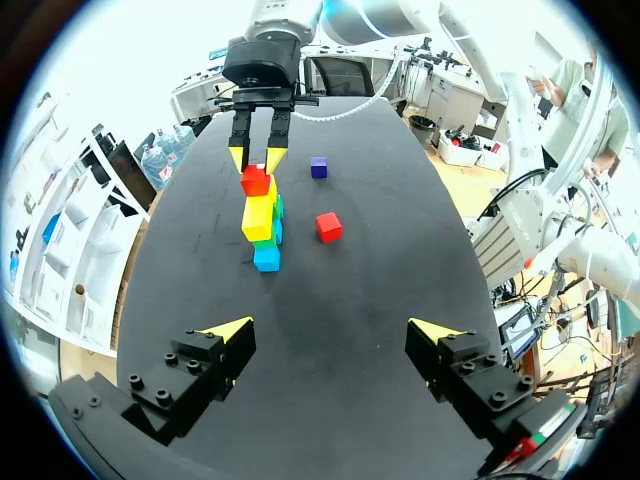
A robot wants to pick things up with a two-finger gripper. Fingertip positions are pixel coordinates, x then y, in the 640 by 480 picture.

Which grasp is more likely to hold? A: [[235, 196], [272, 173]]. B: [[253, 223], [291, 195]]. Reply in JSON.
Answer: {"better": "A", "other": "slips"}

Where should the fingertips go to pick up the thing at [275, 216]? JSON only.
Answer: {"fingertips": [[230, 187], [287, 189]]}

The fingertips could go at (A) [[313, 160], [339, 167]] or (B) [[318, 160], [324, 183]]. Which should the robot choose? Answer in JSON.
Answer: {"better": "B", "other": "slips"}

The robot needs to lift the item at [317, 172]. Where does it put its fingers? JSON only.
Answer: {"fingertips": [[307, 171], [330, 170]]}

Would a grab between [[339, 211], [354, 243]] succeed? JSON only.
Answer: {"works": false, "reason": "slips"}

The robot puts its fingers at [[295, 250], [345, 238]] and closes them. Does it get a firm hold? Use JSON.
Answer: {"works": false, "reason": "blocked"}

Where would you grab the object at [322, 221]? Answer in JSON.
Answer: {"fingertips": [[312, 236], [343, 226]]}

